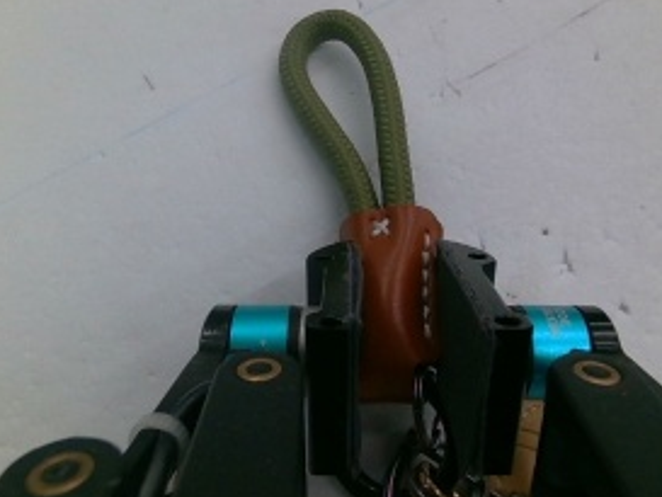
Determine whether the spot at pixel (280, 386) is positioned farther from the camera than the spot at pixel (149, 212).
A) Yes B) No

B

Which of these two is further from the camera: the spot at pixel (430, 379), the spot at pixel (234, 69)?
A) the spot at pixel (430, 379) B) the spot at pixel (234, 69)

B

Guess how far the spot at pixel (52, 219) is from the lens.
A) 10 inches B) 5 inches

B

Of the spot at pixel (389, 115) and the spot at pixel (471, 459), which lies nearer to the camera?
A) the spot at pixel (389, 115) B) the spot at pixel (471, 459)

B

